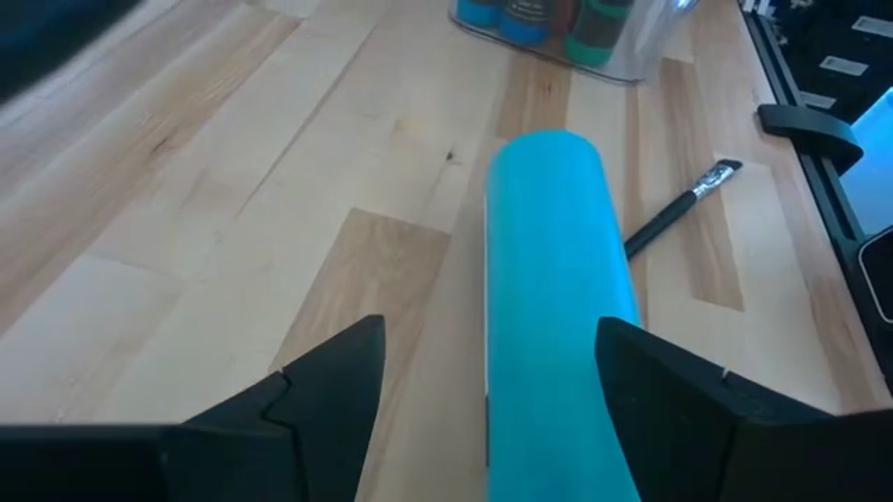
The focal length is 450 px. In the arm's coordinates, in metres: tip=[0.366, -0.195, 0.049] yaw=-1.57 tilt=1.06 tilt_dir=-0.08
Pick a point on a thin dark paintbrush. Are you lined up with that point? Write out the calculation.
Thin dark paintbrush: at (680, 209)
Spot straight below the gripper: (455, 419)
Gap right in the picture ≈ 0.112 m
Gap up in the picture ≈ 0.107 m
Picture right, in the arm's axes = (cos(yaw), sin(yaw)) = (cos(-1.57), sin(-1.57)) = (0.001, -1.000)
Picture up, in the arm's axes = (-sin(yaw), cos(yaw)) = (1.000, 0.001)
Move = gap right × picture right + gap up × picture up = 0.112 × (0.001, -1.000) + 0.107 × (1.000, 0.001) = (0.107, -0.112) m
New position = tip + move = (0.366, -0.195) + (0.107, -0.112) = (0.473, -0.307) m
Length of the move = √(0.107² + (-0.112)²) = 0.155 m
Lined up (within 0.02 m)? 0.155 ≥ 0.02, so no
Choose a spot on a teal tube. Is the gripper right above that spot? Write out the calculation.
Teal tube: at (553, 294)
Spot straight below the gripper: (455, 419)
Gap right in the picture ≈ 0.022 m
Gap up in the picture ≈ 0.021 m
Picture right, in the arm's axes = (cos(yaw), sin(yaw)) = (cos(-1.57), sin(-1.57)) = (0.001, -1.000)
Picture up, in the arm's axes = (-sin(yaw), cos(yaw)) = (1.000, 0.001)
Move = gap right × picture right + gap up × picture up = 0.022 × (0.001, -1.000) + 0.021 × (1.000, 0.001) = (0.021, -0.022) m
New position = tip + move = (0.366, -0.195) + (0.021, -0.022) = (0.387, -0.217) m
Length of the move = √(0.021² + (-0.022)²) = 0.030 m
Lined up (within 0.02 m)? 0.030 ≥ 0.02, so no
